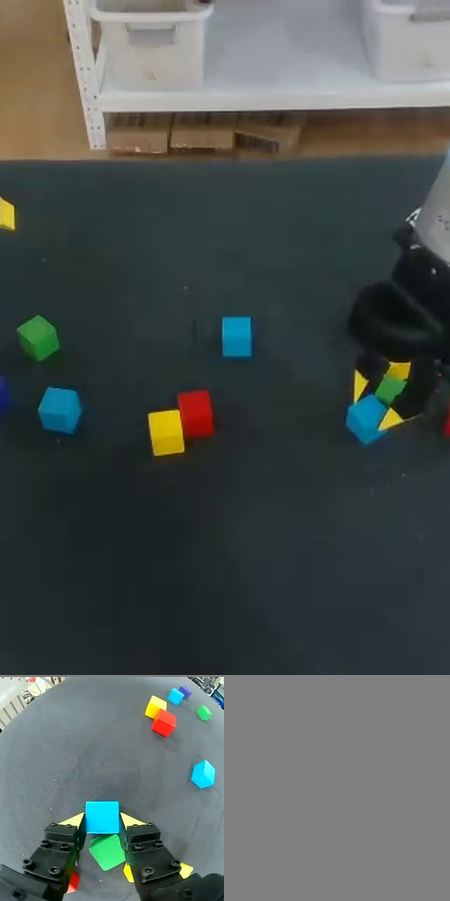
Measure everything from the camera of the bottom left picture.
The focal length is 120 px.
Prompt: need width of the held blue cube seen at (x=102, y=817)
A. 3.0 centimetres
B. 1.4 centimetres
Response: A. 3.0 centimetres

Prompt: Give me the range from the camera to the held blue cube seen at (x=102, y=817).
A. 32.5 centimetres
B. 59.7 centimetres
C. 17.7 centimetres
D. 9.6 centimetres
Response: D. 9.6 centimetres

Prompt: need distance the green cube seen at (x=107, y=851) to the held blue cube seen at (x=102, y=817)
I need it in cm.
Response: 3.2 centimetres

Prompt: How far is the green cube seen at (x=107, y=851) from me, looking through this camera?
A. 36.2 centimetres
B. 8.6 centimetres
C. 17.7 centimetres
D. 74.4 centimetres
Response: B. 8.6 centimetres

